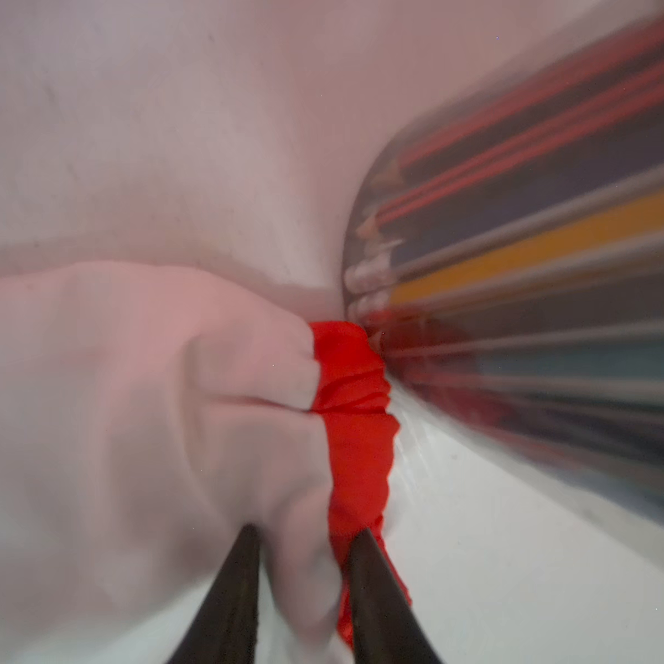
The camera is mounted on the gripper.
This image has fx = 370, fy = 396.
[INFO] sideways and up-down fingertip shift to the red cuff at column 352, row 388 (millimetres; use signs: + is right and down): (9, -41)
